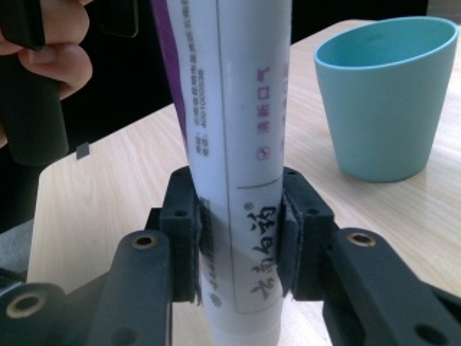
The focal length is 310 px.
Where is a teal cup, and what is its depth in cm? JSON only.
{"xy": [370, 75], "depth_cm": 19.2}
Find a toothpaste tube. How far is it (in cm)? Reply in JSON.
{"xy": [224, 38], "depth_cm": 6.2}
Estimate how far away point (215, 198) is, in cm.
8.1
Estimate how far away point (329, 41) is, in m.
0.247
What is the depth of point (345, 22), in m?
0.572
